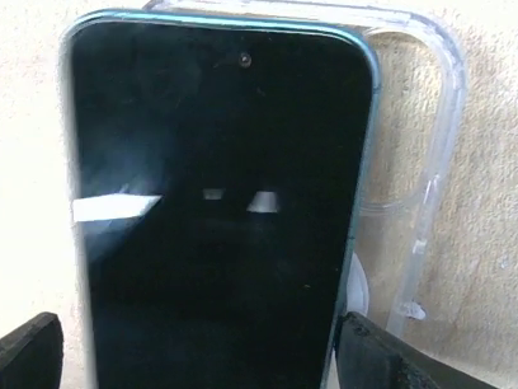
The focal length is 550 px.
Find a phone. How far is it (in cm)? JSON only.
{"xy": [224, 103], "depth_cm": 12.3}
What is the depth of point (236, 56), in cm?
11.7
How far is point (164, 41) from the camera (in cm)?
12.2
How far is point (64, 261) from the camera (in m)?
0.19
